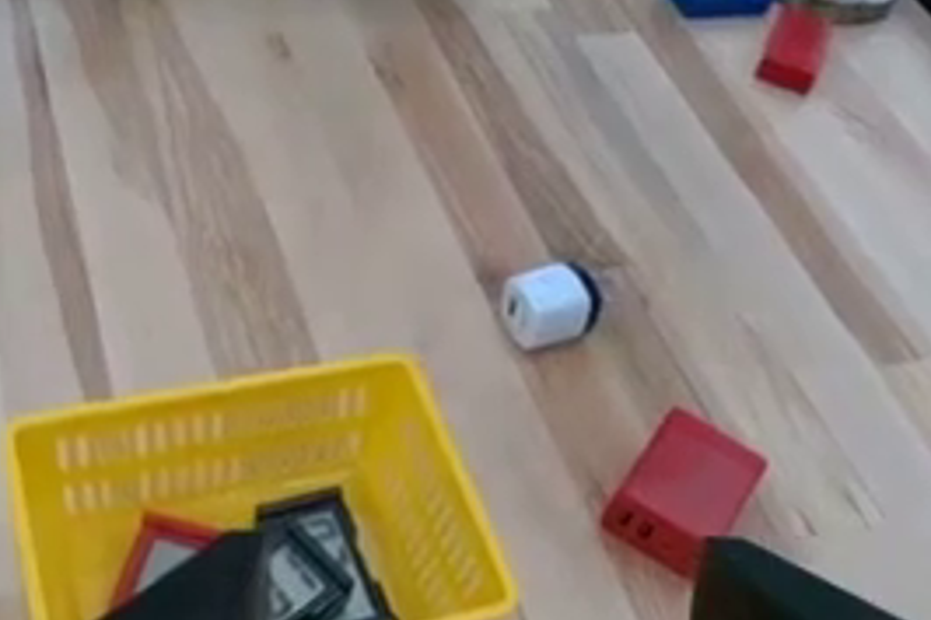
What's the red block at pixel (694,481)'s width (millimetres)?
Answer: 44
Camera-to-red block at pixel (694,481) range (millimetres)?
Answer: 452
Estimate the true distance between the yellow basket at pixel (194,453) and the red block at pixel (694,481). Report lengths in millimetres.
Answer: 197
